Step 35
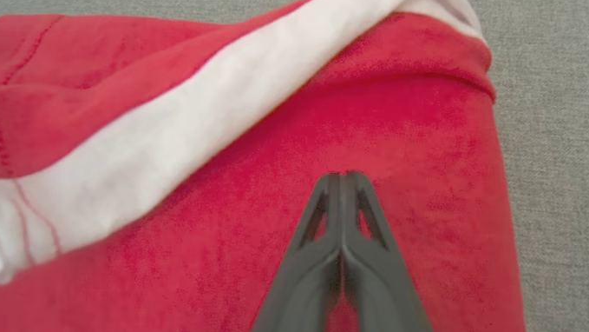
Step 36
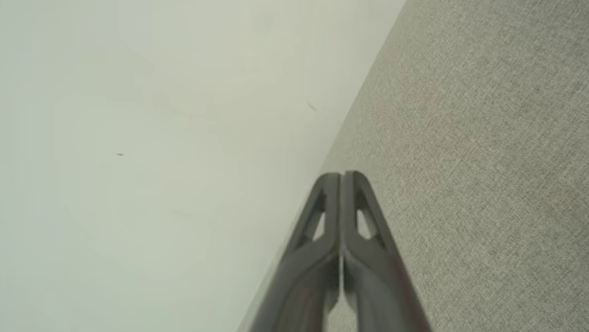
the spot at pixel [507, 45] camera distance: 25 centimetres.
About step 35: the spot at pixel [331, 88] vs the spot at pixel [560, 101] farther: The spot at pixel [560, 101].
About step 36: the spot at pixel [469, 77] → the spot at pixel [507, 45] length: 3 centimetres.
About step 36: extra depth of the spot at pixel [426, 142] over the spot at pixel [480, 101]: 4 centimetres.
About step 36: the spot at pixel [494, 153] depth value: 22 centimetres.
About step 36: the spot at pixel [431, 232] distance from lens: 26 centimetres.
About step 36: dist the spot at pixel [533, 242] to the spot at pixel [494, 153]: 6 centimetres.
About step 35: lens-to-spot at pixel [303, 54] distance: 12 centimetres.
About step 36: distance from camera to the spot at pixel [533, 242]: 18 centimetres.
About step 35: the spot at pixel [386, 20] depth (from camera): 12 centimetres.
